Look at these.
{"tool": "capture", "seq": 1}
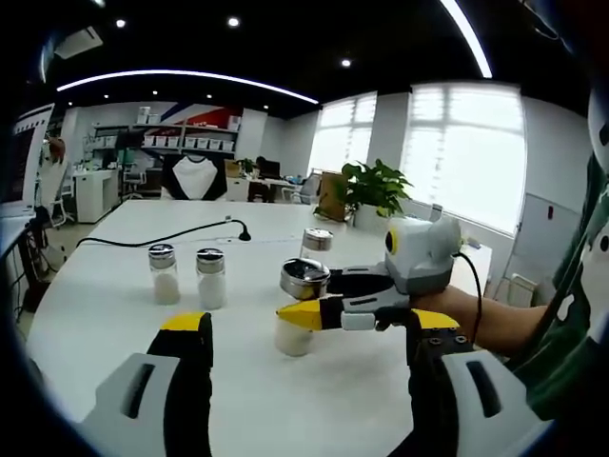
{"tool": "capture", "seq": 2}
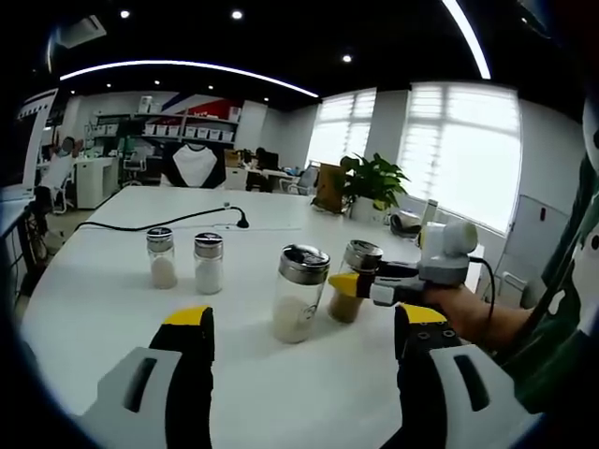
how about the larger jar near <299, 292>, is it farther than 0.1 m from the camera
Yes
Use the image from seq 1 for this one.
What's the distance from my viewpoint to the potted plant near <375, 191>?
It's 0.91 m away.
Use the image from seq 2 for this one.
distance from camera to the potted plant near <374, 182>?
It's about 0.90 m away.
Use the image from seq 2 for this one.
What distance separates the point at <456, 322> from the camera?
It's roughly 0.15 m from the lens.
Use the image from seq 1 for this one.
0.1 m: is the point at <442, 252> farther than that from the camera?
Yes
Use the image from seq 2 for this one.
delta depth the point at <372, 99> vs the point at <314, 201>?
I'd say 1.67 m.
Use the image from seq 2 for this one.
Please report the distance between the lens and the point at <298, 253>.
It's about 0.20 m away.
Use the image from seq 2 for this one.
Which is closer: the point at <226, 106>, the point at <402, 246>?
Closer: the point at <402, 246>
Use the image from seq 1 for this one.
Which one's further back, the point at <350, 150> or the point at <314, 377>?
The point at <350, 150> lies farther out.
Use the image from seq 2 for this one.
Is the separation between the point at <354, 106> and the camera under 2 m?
No
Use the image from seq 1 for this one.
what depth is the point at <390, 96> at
Approximately 2.45 m.
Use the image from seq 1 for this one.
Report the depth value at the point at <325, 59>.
The depth is 2.38 m.
